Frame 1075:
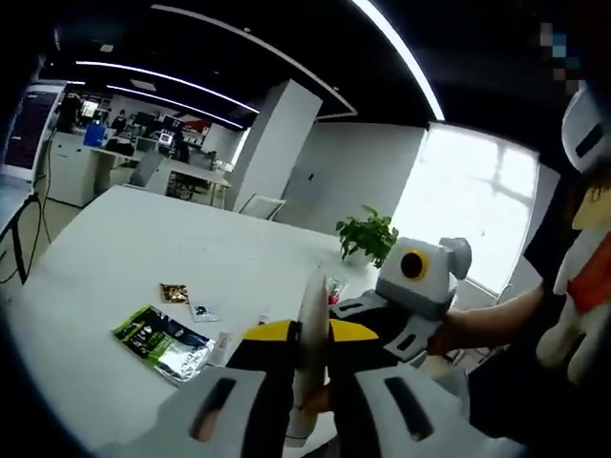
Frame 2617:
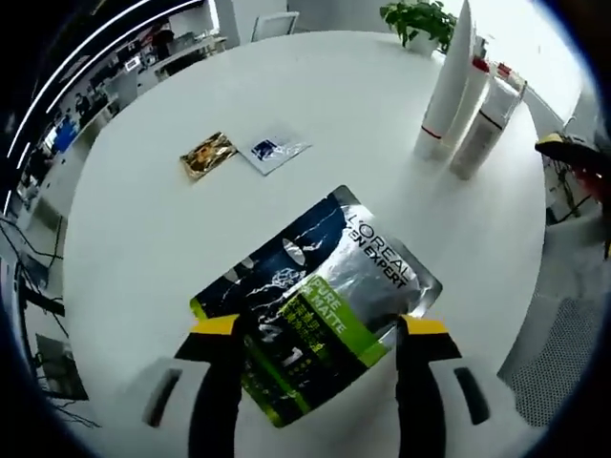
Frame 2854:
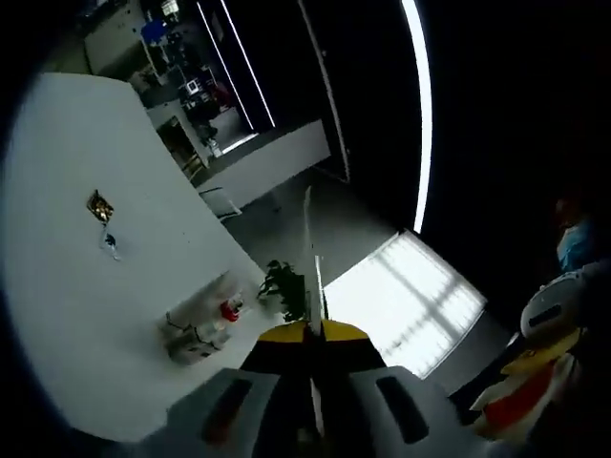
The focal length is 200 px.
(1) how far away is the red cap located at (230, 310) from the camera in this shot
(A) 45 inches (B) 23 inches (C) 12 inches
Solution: C
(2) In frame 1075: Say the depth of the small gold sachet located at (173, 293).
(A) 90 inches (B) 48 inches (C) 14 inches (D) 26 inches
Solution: C
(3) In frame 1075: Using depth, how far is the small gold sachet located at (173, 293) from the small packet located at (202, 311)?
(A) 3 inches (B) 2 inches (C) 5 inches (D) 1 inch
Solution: A
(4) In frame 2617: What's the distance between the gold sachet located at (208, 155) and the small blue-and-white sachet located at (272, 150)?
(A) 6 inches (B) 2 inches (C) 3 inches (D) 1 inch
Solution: C
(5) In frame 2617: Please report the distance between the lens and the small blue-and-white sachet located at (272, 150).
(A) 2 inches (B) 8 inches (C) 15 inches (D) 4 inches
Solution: B
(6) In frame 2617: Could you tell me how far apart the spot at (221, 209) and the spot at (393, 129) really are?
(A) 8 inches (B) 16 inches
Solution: A
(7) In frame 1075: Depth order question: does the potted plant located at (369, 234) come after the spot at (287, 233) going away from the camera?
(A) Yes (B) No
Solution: B
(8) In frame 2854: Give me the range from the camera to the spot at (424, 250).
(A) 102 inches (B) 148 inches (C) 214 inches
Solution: A
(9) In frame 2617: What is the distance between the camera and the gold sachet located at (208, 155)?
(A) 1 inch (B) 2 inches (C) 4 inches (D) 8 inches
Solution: D
